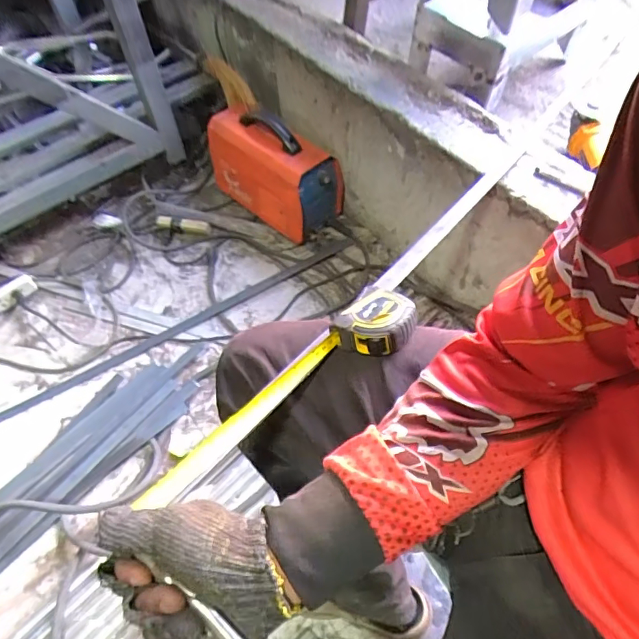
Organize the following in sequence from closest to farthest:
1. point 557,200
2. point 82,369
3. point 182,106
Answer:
point 557,200 < point 82,369 < point 182,106

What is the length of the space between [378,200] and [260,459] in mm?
700

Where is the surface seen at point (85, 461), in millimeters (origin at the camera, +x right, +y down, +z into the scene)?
(-441, 269, 905)

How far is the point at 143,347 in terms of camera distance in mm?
1057

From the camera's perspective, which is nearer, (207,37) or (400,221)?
(400,221)

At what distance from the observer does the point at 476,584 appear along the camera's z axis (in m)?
0.355

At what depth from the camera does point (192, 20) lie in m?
1.296

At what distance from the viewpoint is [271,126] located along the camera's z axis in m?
1.105

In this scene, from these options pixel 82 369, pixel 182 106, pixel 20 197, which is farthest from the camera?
pixel 182 106

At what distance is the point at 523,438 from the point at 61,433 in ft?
2.939

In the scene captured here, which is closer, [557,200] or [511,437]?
[511,437]

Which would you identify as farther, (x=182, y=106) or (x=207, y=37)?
(x=182, y=106)

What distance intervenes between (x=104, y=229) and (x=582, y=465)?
120.8 cm

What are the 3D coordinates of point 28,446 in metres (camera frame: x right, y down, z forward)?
(-0.576, 0.253, 0.950)

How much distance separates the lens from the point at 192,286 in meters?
1.136

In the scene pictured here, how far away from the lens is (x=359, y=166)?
1.058m

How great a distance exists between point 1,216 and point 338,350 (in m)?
1.102

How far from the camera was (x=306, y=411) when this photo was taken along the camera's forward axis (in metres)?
0.468

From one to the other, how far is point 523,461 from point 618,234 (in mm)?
170

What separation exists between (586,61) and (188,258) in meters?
1.050

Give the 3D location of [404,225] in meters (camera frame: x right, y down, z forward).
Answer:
(0.188, -0.208, 1.055)

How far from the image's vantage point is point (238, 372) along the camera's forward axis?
1.694 feet

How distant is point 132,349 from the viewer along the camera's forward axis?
1057 mm
